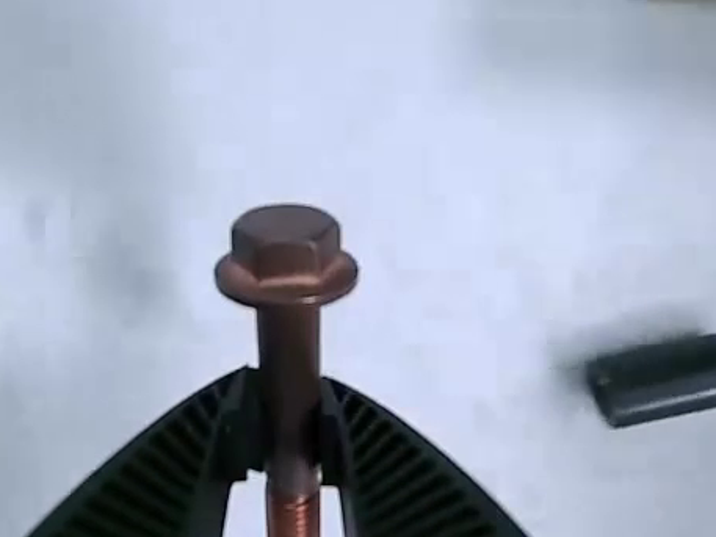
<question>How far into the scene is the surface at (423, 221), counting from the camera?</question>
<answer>That's 173 mm.</answer>
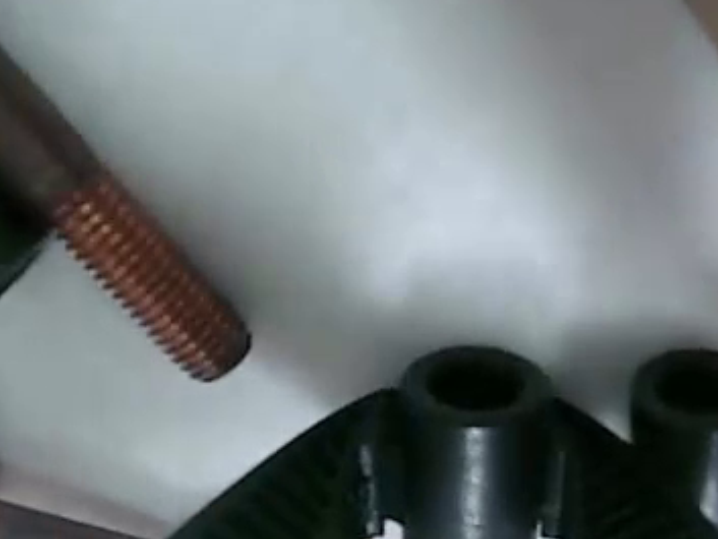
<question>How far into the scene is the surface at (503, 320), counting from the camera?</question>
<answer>That's 109 mm.</answer>
